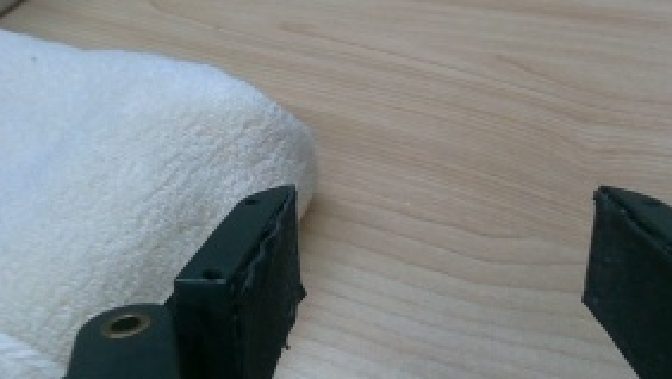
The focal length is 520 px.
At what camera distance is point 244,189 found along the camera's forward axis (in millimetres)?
156

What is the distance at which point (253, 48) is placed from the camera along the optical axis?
269mm

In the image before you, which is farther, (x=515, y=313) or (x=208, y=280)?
(x=515, y=313)

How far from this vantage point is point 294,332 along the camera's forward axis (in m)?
0.167

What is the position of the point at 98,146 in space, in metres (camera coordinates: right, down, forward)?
(-0.066, -0.012, 0.156)

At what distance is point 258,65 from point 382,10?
7.2 centimetres

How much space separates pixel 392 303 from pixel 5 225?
0.361 feet

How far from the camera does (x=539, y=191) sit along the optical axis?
182 mm

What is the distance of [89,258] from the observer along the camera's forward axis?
136 mm

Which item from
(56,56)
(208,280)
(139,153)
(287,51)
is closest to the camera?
(208,280)

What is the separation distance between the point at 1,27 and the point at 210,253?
322 millimetres

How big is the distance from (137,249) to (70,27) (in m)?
0.228

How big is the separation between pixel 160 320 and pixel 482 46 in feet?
0.691

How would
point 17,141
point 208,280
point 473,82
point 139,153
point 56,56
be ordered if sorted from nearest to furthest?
point 208,280 < point 139,153 < point 17,141 < point 56,56 < point 473,82

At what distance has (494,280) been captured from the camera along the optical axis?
0.164 m

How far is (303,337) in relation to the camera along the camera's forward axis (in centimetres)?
16.5

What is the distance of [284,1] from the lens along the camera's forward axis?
294mm

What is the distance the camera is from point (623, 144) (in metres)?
0.188

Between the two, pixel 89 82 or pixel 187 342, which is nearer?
pixel 187 342

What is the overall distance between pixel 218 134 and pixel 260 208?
0.231ft

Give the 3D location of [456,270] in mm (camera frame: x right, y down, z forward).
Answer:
(40, 27, 169)

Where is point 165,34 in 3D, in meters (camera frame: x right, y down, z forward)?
(-0.091, -0.084, 0.292)

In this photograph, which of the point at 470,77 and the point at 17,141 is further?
the point at 470,77
